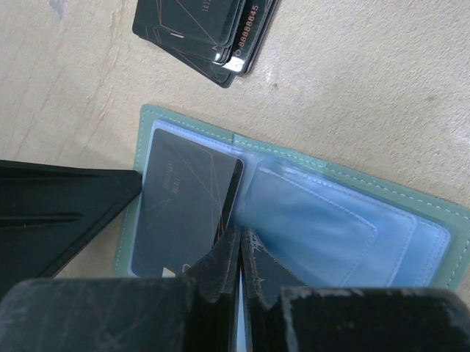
Distance from the claw tips to the dark VIP card at (211, 53) is estimated at 3.3 inches.
In this image, the black VIP card at (194, 172) sits on the gripper's left.
Ignoring sideways offset, the black VIP card at (194, 172) is ahead of the fingertips along the gripper's axis by 1.1 inches.
